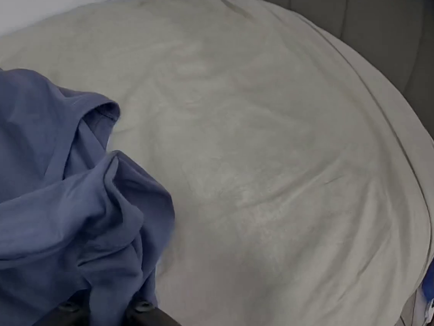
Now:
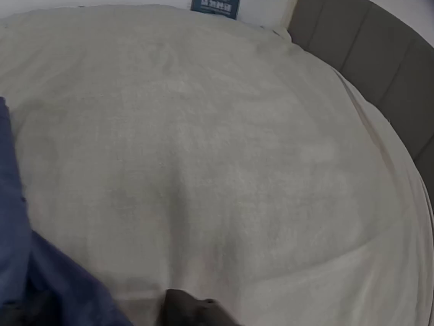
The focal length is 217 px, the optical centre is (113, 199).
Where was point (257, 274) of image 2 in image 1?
[91, 53]
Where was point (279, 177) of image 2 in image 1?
[112, 33]
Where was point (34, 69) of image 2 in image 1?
[2, 54]
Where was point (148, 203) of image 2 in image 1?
[45, 58]
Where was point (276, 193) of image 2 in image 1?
[107, 37]
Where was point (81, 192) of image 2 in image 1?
[21, 66]
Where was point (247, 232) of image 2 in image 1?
[87, 48]
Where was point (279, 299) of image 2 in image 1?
[104, 55]
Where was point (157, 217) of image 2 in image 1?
[48, 58]
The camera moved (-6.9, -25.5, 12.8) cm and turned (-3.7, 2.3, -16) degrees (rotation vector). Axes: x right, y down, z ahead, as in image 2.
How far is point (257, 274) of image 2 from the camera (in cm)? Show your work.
In image 1: (91, 53)
Lens distortion: too large to triangulate
Estimated depth ≈ 10.7 cm
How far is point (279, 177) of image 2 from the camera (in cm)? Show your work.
In image 1: (112, 33)
Lens distortion: too large to triangulate
Estimated depth ≈ 13.8 cm
